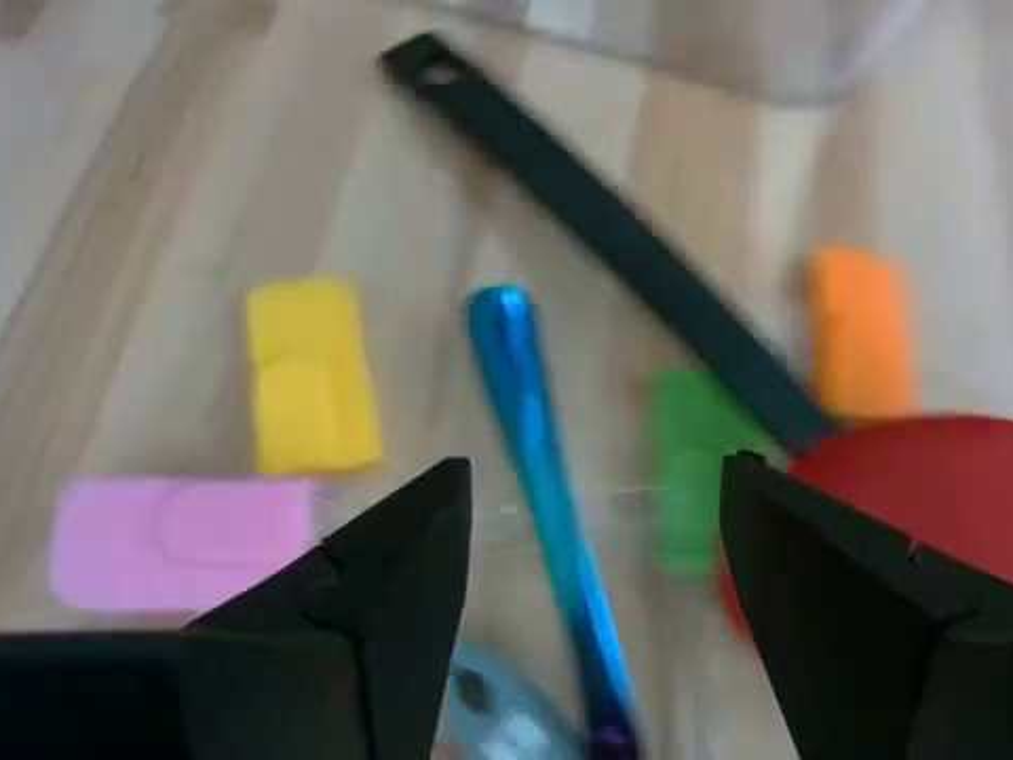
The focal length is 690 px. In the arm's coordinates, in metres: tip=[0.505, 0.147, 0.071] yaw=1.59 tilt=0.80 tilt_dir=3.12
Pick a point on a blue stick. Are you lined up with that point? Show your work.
Blue stick: at (532, 476)
Spot straight below the gripper: (573, 575)
Error right in the image ~ -0.010 m
Error up in the image ~ 0.026 m
Image right, in the arm's axes = (cos(yaw), sin(yaw)) = (cos(1.59), sin(1.59)) = (-0.019, 1.000)
Image up, in the arm's axes = (-sin(yaw), cos(yaw)) = (-1.000, -0.019)
Move = error right * image right + error up * image up = -0.010 * (-0.019, 1.000) + 0.026 * (-1.000, -0.019) = (-0.026, -0.010) m
New position = tip + move = (0.505, 0.147) + (-0.026, -0.010) = (0.479, 0.137) m
Distance to move = sqrt((-0.026)**2 + (-0.010)**2) = 0.028 m
Lined up (within 0.02 m)? 0.028 >= 0.02, so no
